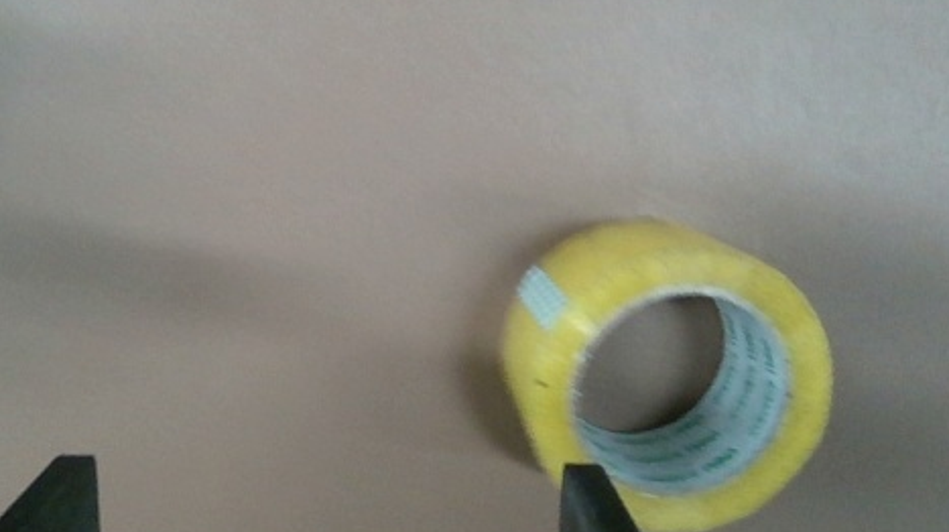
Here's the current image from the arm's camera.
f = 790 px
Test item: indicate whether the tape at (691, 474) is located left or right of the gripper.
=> right
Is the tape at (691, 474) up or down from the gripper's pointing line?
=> down
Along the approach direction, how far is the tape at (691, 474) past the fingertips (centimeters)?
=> 12.5
